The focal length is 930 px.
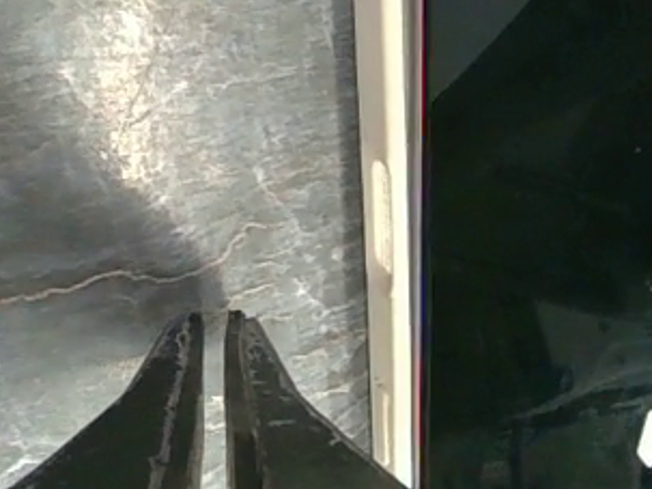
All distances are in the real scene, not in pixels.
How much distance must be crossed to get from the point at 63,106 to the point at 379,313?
65 mm

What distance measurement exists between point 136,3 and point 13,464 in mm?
76

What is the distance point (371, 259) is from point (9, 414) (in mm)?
65

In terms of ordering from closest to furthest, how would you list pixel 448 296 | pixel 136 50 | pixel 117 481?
pixel 117 481 → pixel 136 50 → pixel 448 296

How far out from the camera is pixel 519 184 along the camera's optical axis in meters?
0.15

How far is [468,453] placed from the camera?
17.2 centimetres

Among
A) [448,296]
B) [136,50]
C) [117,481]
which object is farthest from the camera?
[448,296]

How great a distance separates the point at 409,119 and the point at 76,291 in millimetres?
57

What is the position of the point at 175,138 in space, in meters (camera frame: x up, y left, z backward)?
(0.016, 0.023, -0.138)

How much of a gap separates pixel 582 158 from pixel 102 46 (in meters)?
0.08

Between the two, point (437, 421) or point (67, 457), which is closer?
point (67, 457)

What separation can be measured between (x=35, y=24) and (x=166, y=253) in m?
0.04

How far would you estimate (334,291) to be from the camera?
6.42 inches

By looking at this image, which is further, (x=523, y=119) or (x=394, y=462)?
(x=394, y=462)

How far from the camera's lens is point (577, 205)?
0.16 m

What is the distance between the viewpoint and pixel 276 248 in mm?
154

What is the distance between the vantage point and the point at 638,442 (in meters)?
0.18

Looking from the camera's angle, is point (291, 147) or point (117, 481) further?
point (291, 147)

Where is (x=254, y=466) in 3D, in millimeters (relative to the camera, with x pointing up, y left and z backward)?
(-21, 7, -87)

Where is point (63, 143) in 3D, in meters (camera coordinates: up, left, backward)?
(0.014, 0.038, -0.130)

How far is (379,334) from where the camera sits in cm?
16.4

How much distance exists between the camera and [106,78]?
129 mm

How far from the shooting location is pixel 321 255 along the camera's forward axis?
0.16 meters
